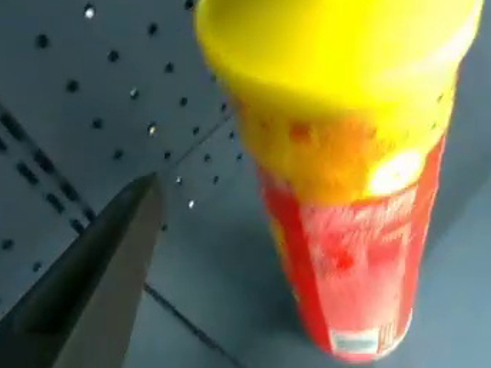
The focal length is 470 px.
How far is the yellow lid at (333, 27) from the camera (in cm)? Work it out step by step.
Physical size ≈ 6.7 cm
Endpoints: (196, 27), (477, 27)
Size in the image = 477 − 196 = 281 px
Distance = focal length × physical size / size in the image = 470 × 6.7 / 281 = 11.2 cm
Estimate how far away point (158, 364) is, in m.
0.283
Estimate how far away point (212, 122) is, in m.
0.324
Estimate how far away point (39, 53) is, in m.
0.213
